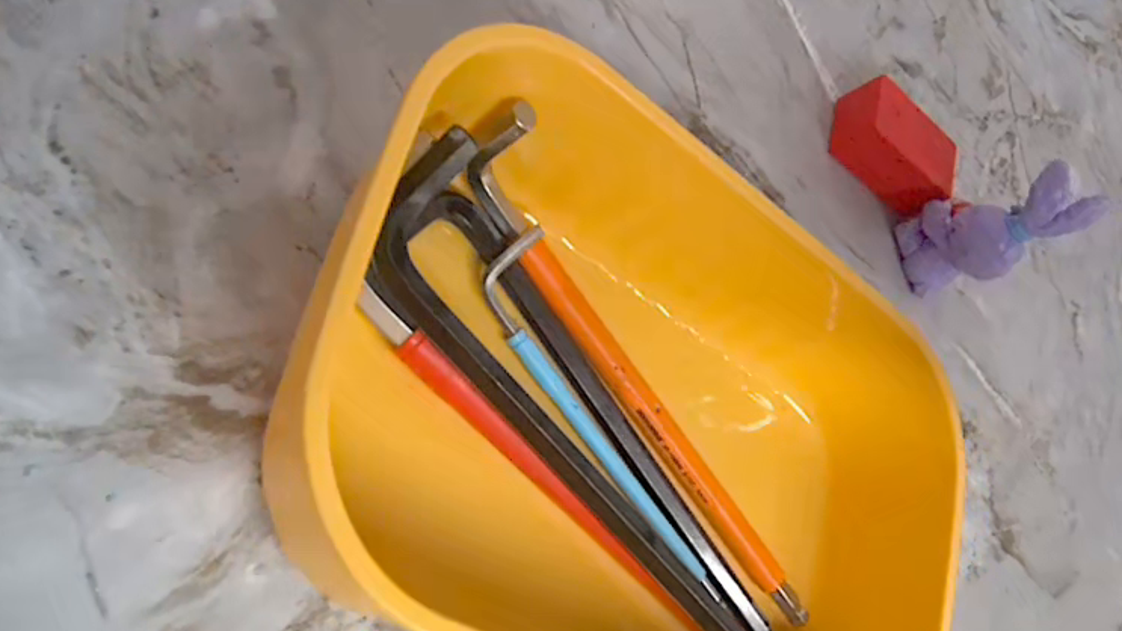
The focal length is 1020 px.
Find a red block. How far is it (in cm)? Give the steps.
Pixel: (891, 147)
Edges: (842, 98), (942, 199)
Apparent span = sqrt((942 - 842)**2 + (199 - 98)**2) = 142 px
Physical span ~ 6.3 cm
Distance = focal length * physical span / apparent span = 1020 * 6.3 / 142 = 45.3 cm
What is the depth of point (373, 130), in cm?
31.7
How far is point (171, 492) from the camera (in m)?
0.27
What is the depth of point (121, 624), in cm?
25.5
